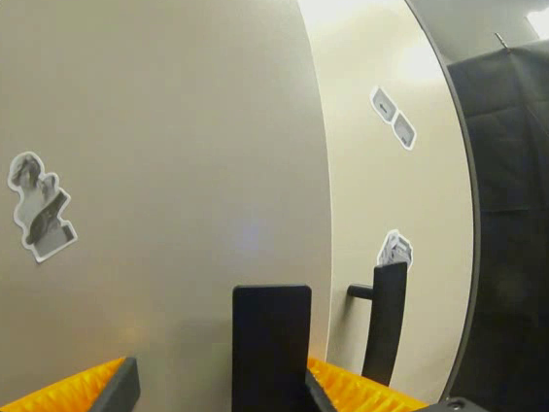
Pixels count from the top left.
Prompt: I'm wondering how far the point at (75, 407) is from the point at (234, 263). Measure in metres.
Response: 0.106 m

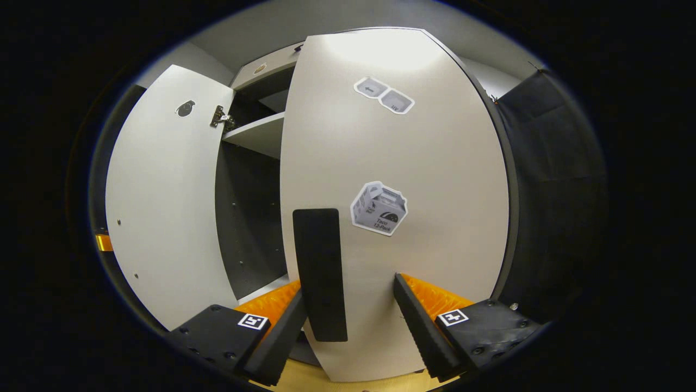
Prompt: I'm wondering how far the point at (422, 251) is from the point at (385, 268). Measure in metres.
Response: 0.041 m

